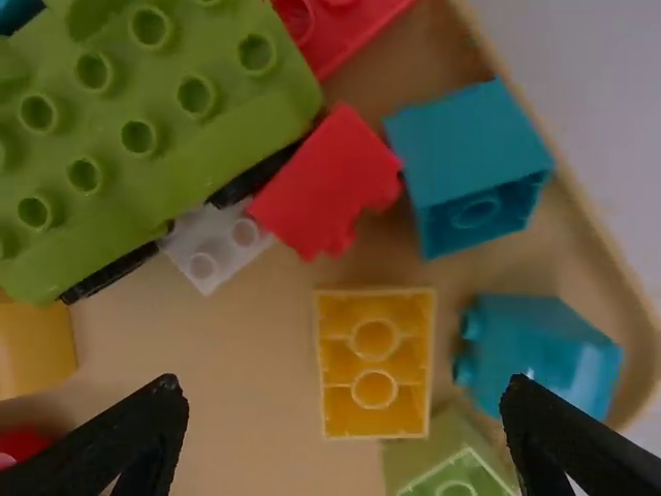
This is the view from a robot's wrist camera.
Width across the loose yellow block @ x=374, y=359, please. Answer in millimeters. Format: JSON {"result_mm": 31}
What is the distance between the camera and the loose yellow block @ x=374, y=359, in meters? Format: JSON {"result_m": 0.114}
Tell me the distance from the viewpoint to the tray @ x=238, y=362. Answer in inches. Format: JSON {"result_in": 5.5}
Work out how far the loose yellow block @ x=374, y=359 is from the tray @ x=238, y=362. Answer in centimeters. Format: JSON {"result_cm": 5.2}
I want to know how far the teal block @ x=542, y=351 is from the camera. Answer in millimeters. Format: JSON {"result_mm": 109}
